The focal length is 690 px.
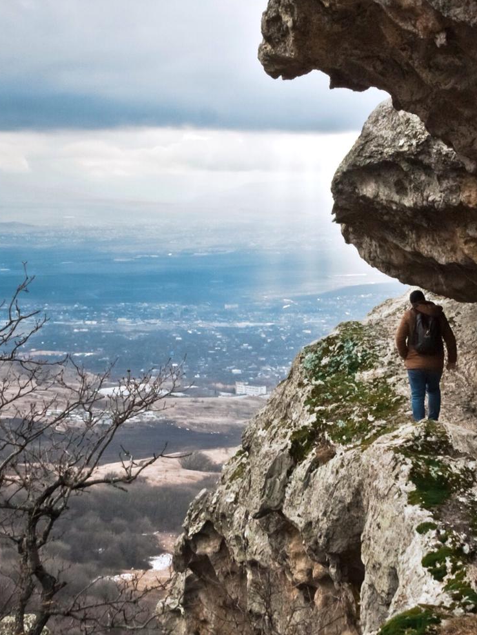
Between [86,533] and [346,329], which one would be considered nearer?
[346,329]

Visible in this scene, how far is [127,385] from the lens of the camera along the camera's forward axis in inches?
623

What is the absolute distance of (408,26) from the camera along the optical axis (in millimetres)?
8985

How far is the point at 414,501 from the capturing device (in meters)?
10.8

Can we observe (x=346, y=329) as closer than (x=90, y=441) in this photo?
No

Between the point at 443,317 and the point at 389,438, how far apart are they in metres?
2.59

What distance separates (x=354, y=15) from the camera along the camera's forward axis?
10356 mm

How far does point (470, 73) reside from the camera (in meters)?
9.23

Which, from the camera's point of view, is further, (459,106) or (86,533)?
(86,533)

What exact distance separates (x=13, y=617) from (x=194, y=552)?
5514 mm

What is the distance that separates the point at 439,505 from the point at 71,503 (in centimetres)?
5845

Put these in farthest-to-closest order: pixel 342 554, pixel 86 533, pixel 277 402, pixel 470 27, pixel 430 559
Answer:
pixel 86 533
pixel 277 402
pixel 342 554
pixel 430 559
pixel 470 27

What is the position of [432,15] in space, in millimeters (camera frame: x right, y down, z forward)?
(2469, -3844, 8477)

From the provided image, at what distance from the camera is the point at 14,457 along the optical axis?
1402cm

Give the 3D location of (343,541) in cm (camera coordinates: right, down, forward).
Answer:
(203, 431, 1369)

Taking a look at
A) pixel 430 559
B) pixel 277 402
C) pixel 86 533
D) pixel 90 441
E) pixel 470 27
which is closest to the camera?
pixel 470 27

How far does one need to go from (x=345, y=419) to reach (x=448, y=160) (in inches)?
248

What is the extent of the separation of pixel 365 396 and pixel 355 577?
430 centimetres

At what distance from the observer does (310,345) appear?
2072 cm

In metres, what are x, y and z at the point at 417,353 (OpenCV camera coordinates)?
(3.47, 0.68, 13.38)

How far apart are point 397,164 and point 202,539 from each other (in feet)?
39.5

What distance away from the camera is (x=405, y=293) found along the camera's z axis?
24.6 metres

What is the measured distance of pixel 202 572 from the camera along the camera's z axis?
21.4 metres
